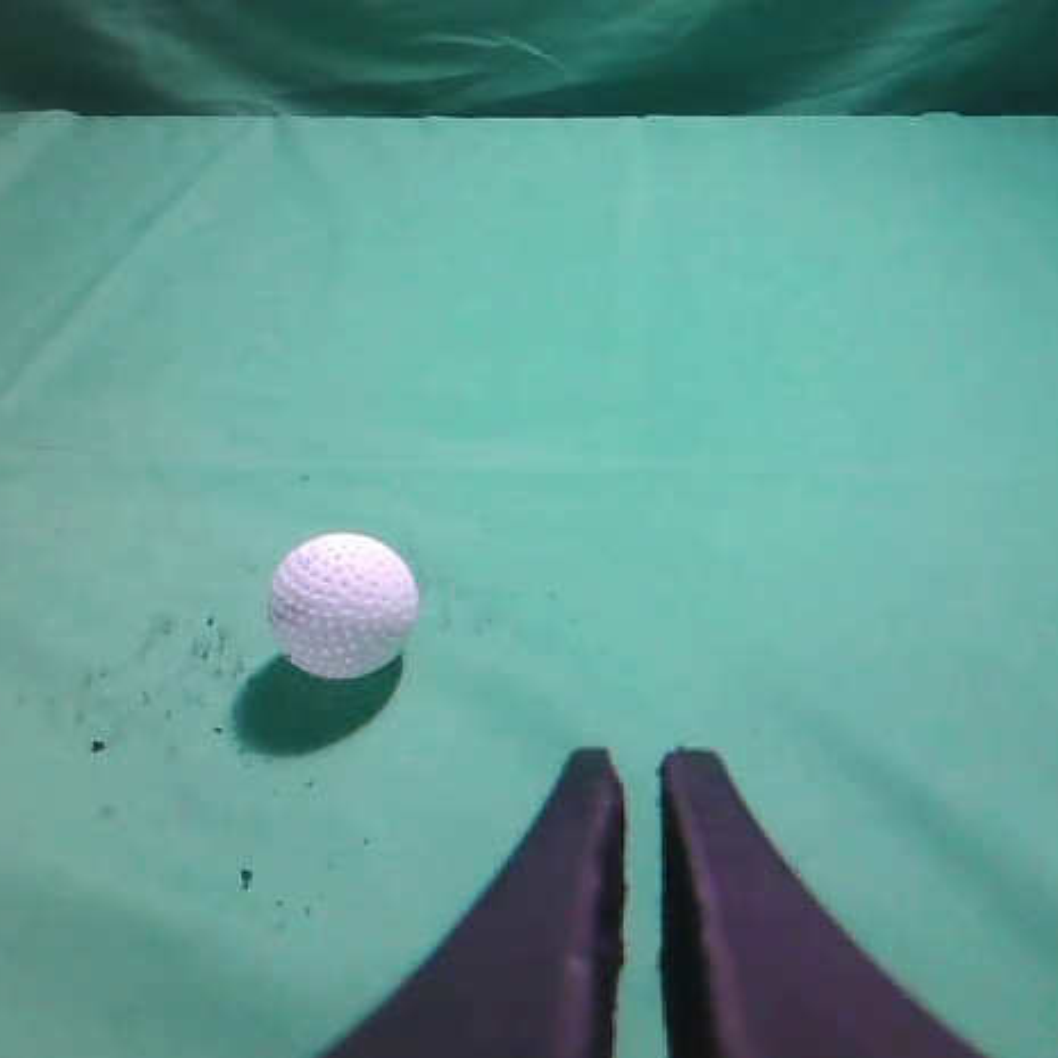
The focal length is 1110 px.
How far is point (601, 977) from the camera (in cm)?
7.7
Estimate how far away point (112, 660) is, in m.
0.327
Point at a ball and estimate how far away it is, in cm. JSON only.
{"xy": [344, 606], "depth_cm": 29.5}
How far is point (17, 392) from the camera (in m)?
0.447
